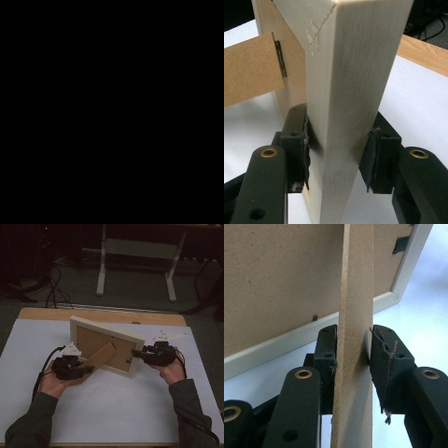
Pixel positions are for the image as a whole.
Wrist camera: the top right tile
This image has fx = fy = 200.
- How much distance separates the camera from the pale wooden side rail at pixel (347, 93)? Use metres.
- The depth is 0.065 m.
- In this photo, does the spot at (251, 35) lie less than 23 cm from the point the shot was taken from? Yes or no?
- no
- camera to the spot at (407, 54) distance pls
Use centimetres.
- Depth: 40.2 cm.
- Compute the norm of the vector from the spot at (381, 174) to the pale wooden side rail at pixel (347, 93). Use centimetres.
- The distance is about 3.6 cm.
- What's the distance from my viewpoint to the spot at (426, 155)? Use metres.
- About 0.073 m.
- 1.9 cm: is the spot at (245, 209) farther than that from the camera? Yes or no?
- yes
